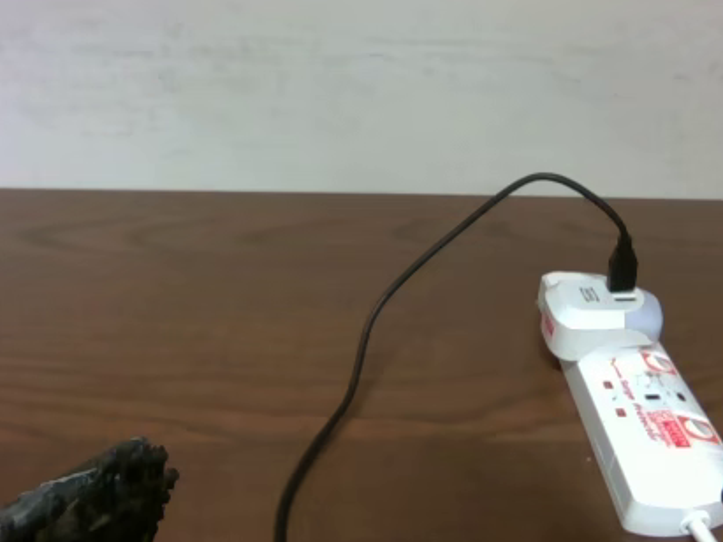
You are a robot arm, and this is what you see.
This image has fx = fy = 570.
In this image, the narrow white power-strip socket at (x=664, y=458) sits on the gripper's right.
Along the gripper's pointing direction, the narrow white power-strip socket at (x=664, y=458) lies ahead of the fingertips by six inches.
